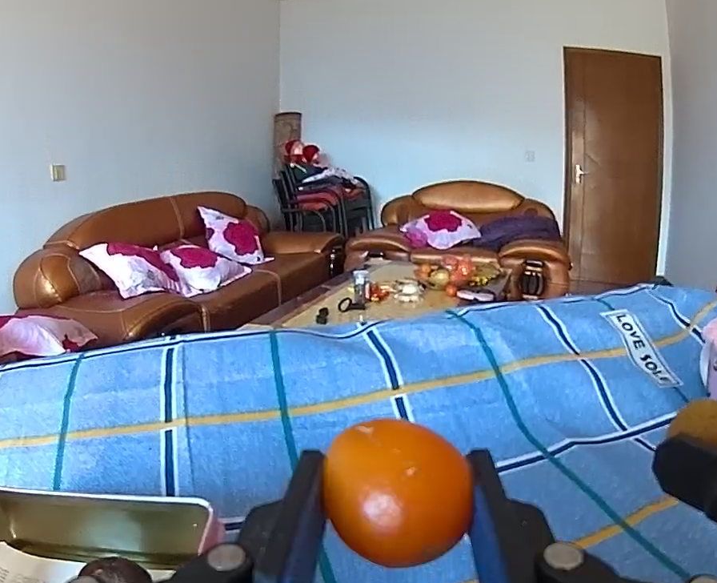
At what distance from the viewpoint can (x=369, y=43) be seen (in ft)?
13.253

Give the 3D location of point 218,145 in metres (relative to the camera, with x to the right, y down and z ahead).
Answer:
(-1.097, -1.148, 3.599)

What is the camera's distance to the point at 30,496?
19.3cm

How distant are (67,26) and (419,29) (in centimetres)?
289.4

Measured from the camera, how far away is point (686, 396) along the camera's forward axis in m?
0.336

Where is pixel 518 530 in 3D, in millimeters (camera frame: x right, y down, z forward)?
(30, 44, 80)

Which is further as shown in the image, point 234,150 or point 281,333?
point 234,150

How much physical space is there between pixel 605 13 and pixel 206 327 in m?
3.990

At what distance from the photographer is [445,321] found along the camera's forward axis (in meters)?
0.388

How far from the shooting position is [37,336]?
1.162 m

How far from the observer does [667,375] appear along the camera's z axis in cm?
36.1

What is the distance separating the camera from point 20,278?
2.004 metres

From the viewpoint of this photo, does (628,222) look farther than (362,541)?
Yes

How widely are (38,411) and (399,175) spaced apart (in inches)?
161.73

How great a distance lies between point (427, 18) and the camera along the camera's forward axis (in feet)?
12.587

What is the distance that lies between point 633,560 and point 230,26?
429.8cm

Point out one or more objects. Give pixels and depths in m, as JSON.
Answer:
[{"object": "blue checked cloth", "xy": [266, 401], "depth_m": 0.318}, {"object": "dark round fruit", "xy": [114, 575], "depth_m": 0.169}]

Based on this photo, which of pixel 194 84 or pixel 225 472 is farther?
pixel 194 84
